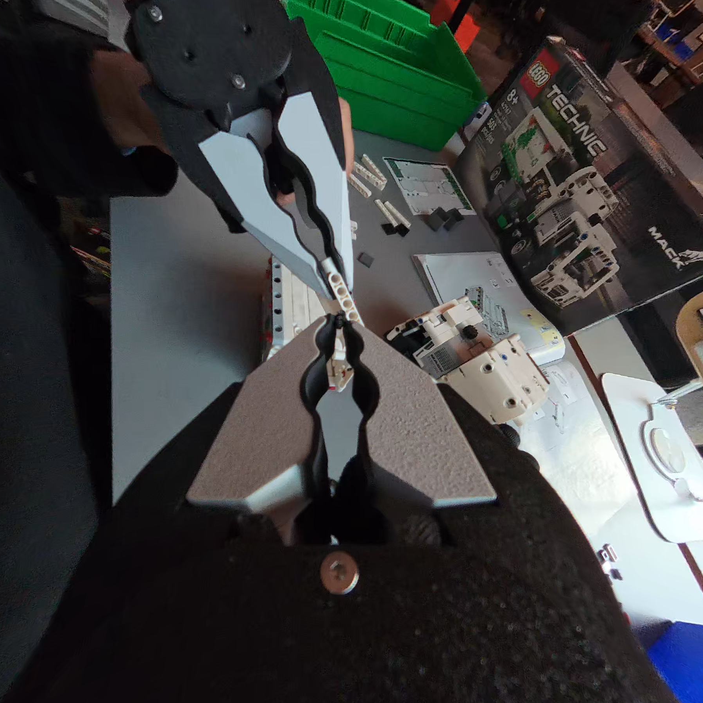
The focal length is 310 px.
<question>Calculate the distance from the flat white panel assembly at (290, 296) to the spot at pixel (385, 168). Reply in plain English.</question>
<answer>The segment joining the flat white panel assembly at (290, 296) and the spot at pixel (385, 168) has a length of 35.3 centimetres.</answer>
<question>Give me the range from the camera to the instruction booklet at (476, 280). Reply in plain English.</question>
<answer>The distance from the camera to the instruction booklet at (476, 280) comes out to 45.7 centimetres.</answer>
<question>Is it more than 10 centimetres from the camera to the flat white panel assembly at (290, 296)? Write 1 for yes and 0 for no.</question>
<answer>1</answer>
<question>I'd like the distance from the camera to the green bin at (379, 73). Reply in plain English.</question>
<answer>In this image, the depth of the green bin at (379, 73) is roughly 43.2 centimetres.</answer>
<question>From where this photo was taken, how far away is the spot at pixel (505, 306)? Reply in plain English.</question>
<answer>The spot at pixel (505, 306) appears at a camera distance of 45.5 centimetres.</answer>
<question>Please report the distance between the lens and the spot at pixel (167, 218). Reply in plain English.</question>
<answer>Relative to the camera, the spot at pixel (167, 218) sits at a depth of 30.7 centimetres.</answer>
